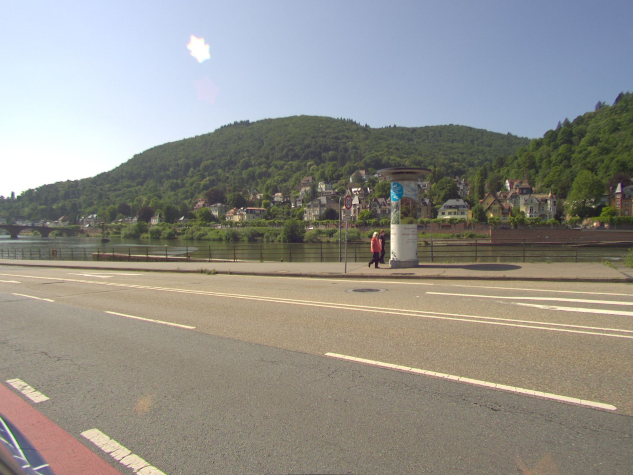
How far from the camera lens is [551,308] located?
26.7ft

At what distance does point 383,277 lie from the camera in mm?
15191

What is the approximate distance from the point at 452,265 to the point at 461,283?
4338 mm

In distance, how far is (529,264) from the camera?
53.9 feet

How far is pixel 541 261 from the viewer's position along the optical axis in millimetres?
17006

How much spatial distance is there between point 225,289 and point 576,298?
9795 mm

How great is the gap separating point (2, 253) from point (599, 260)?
5252 centimetres

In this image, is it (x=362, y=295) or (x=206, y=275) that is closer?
(x=362, y=295)

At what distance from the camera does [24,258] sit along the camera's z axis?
38731 mm

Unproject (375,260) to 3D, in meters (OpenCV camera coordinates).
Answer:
(2.65, 1.00, 17.67)

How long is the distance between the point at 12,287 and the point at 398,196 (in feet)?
50.6

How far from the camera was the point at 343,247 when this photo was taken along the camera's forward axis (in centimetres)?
2106

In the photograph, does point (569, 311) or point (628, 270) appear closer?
point (569, 311)

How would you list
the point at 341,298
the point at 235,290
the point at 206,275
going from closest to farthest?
the point at 341,298 < the point at 235,290 < the point at 206,275

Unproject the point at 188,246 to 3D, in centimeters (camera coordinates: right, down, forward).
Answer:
(-841, 59, 2618)

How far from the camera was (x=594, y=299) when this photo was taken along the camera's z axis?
365 inches

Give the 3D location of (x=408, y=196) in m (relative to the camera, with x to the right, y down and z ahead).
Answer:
(4.04, -1.74, 17.15)

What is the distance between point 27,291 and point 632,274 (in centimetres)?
1968

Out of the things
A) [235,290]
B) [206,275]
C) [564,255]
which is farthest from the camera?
[206,275]

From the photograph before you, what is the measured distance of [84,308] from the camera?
9306mm

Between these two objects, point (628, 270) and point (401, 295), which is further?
point (628, 270)

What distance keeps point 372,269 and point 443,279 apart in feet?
11.8

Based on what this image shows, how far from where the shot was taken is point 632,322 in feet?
22.1
